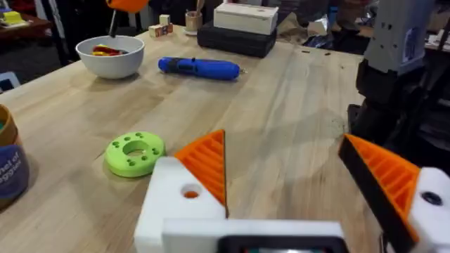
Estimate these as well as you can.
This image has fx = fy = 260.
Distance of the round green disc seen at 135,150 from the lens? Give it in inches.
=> 16.3 inches.
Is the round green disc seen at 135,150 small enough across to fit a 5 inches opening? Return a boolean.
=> True
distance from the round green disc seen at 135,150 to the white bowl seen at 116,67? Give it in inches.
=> 9.9 inches.
